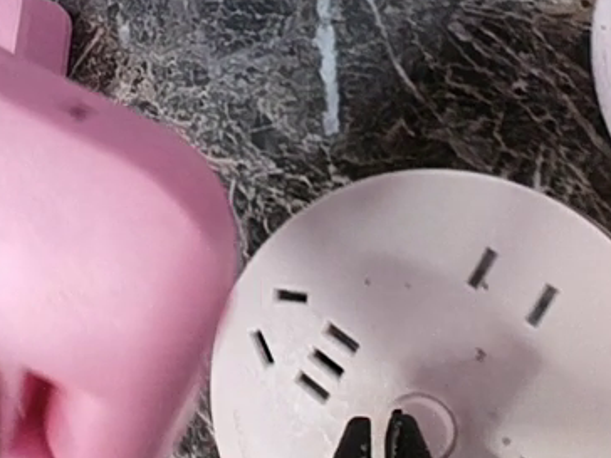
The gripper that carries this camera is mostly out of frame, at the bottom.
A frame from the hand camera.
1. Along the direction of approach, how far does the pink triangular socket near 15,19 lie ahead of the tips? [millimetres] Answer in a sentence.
Projected onto the approach axis, the distance from the fingertips to the pink triangular socket near 15,19 comes to 121 mm.
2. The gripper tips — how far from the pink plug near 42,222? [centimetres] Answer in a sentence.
The pink plug near 42,222 is located 7.4 cm from the end effector's fingertips.
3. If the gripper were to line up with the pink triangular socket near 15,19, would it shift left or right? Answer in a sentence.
Relative to the end effector, the pink triangular socket near 15,19 falls on the left.
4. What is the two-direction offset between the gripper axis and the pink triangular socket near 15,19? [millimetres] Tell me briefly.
You'd move 136 mm left and 52 mm up.
